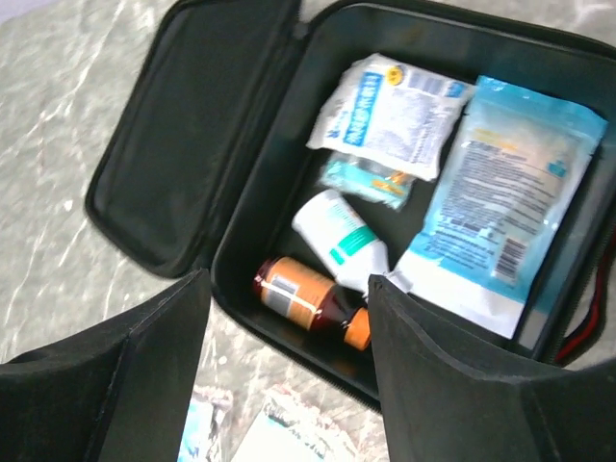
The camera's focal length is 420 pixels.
Input: How much distance separates the camera from point column 103, row 412?
Output: 7.1 centimeters
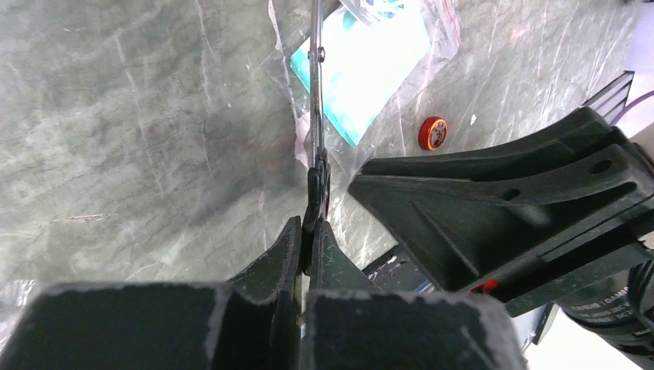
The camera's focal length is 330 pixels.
Input: How much distance separates the camera from point column 290, row 37?
Output: 15.9 centimeters
